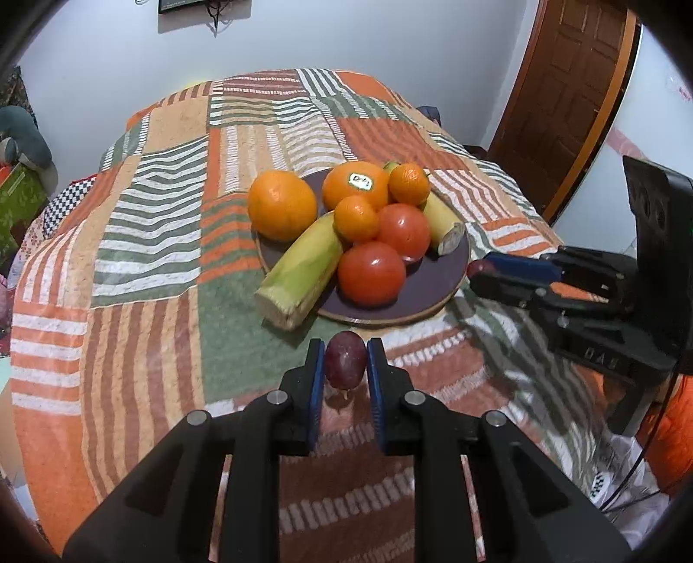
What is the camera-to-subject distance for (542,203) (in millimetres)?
1526

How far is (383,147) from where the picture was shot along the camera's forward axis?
1.183 ft

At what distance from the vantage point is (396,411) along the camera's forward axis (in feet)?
0.248

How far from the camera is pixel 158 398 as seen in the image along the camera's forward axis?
131mm

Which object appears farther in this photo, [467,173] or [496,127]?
[496,127]

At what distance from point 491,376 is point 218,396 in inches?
7.36

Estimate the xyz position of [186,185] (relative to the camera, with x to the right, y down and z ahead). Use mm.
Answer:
(-208, -121, 283)

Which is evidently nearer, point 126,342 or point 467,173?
point 126,342

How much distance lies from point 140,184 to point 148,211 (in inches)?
2.23

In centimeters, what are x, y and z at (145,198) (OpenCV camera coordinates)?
(-25.3, -10.1, 25.2)

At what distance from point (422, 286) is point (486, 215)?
0.163 meters

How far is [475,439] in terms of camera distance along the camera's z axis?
62mm

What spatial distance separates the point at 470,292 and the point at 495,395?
0.092 m

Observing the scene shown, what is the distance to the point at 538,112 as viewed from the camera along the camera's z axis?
1.265 m

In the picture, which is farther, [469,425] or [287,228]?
[287,228]

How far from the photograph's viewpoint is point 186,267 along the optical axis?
21.1 cm

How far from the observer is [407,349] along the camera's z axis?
177mm
